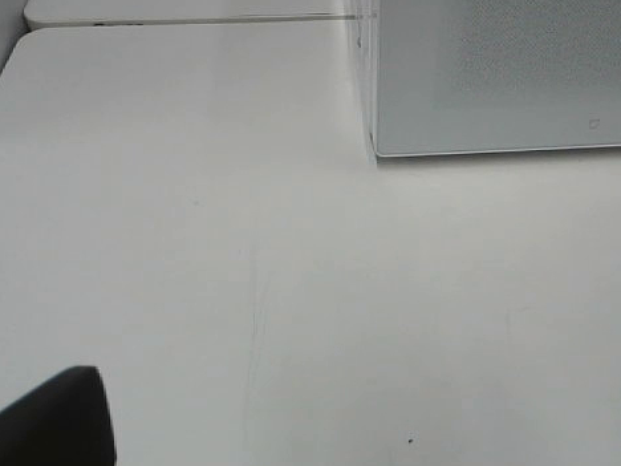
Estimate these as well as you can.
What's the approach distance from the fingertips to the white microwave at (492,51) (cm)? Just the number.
38.3
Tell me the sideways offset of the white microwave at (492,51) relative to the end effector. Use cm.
9.0 to the right
